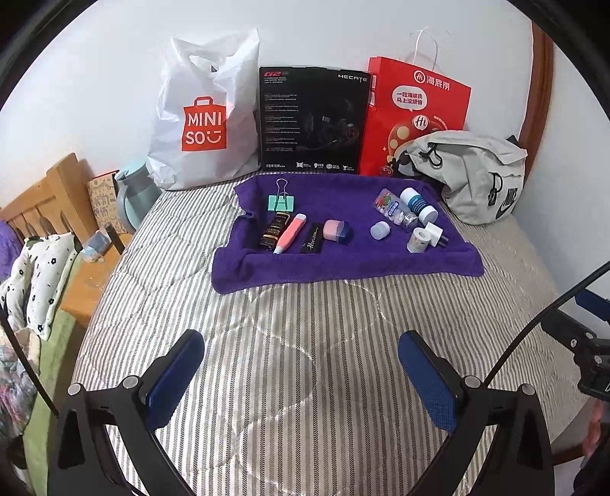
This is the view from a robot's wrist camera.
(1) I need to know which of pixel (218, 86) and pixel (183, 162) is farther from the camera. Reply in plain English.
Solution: Pixel (183, 162) is more distant.
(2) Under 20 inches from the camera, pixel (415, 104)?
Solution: yes
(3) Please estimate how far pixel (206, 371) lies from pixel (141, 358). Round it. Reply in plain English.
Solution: Just about 3 inches.
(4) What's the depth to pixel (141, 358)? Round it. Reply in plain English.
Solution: The depth is 8 inches.
